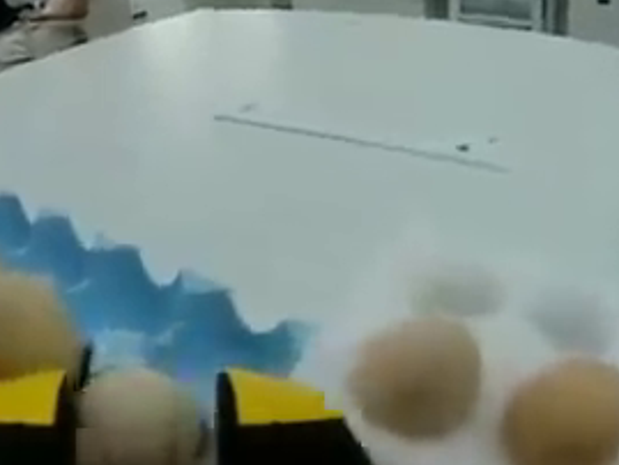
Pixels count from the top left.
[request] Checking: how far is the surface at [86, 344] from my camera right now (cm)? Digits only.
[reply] 14.5
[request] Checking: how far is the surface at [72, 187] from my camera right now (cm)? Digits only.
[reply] 31.0
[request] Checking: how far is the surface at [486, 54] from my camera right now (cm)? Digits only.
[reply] 61.7
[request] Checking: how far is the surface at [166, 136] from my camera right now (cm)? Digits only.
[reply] 38.7
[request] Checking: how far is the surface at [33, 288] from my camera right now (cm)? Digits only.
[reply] 13.7
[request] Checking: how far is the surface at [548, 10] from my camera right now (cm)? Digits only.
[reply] 208.3
